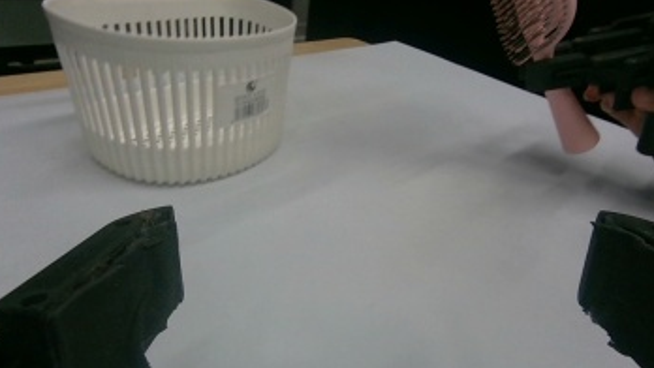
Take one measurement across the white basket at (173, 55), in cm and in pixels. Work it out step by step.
True size ≈ 13.5 cm
Edges: (70, 83), (286, 83)
Size in pixels = 286 - 70 = 216 px
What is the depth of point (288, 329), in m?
0.20
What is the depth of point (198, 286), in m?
0.22
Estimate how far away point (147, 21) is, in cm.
30.0
